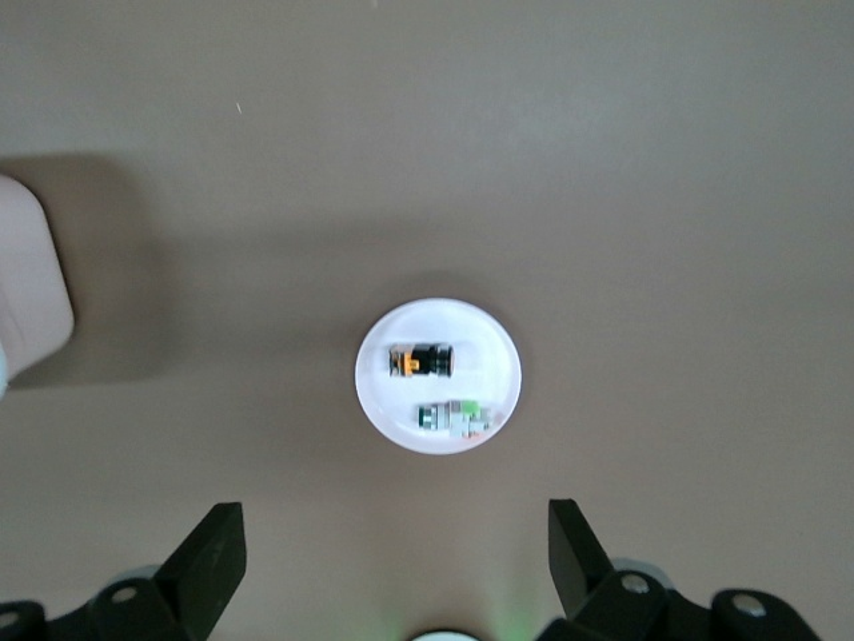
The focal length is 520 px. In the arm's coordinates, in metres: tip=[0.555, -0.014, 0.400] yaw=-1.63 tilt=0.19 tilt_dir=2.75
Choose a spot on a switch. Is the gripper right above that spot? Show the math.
Switch: at (420, 359)
Going straight down, the gripper lands at: (439, 267)
Error right in the image ≈ -0.019 m
Error up in the image ≈ -0.093 m
Image right, in the arm's axes = (cos(yaw), sin(yaw)) = (cos(-1.63), sin(-1.63)) = (-0.059, -0.998)
Image up, in the arm's axes = (-sin(yaw), cos(yaw)) = (0.998, -0.059)
Move = error right * image right + error up * image up = -0.019 * (-0.059, -0.998) + (-0.093) * (0.998, -0.059) = (-0.092, 0.024) m
New position = tip + move = (0.555, -0.014) + (-0.092, 0.024) = (0.463, 0.010) m
Distance to move = sqrt((-0.092)^2 + 0.024^2) = 0.095 m
Lined up (within 0.02 m)? 0.095 >= 0.02, so no
